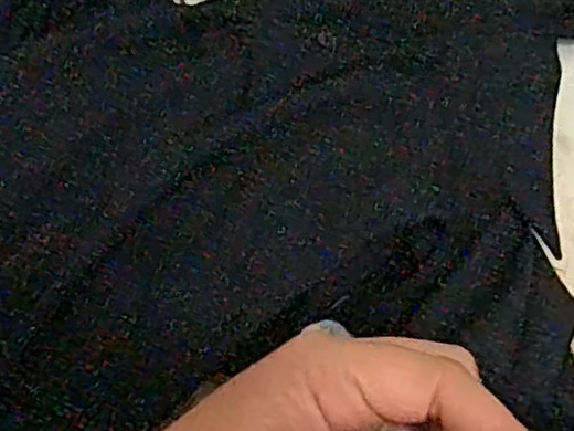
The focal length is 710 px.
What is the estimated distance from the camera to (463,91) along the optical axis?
40.9 centimetres

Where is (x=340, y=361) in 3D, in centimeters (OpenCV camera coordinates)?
(1.5, 4.0, 19.9)

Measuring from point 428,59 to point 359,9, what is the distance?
0.170 ft

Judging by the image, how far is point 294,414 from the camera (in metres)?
0.196

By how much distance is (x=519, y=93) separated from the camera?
413 millimetres

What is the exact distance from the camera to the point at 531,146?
0.400 meters

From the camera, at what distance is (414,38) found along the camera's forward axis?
0.420 meters

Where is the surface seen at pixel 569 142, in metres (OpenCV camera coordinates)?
(0.178, -0.047, 0.447)

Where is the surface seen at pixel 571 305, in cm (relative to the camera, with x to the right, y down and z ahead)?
(14.1, 4.4, 35.8)

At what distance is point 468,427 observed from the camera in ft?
0.621

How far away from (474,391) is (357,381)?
1.22 inches

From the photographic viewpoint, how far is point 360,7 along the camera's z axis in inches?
16.63

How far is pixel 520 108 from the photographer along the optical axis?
0.409m

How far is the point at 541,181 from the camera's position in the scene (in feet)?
1.287

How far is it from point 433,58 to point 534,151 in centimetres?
8.0
